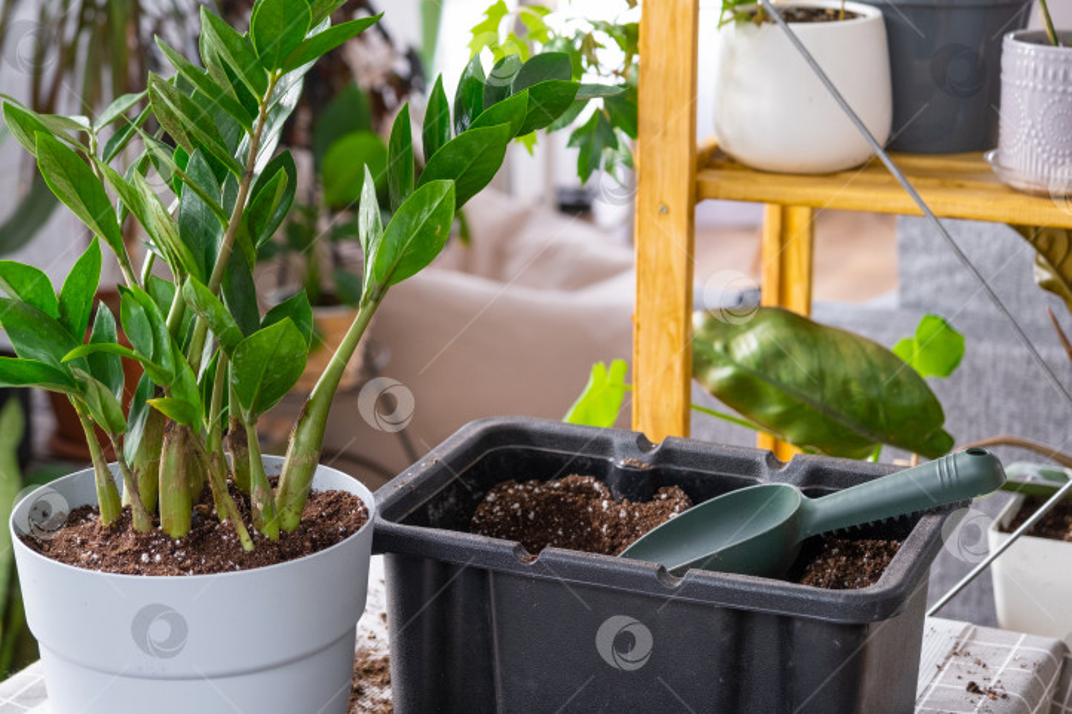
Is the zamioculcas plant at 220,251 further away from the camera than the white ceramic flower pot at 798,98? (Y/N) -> N
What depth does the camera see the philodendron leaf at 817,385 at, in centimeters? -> ~158.1 cm
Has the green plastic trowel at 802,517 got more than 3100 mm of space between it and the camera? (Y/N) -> N
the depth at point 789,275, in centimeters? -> ~182.2 cm
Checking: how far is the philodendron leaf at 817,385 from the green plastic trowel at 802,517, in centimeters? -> ~36.5 cm
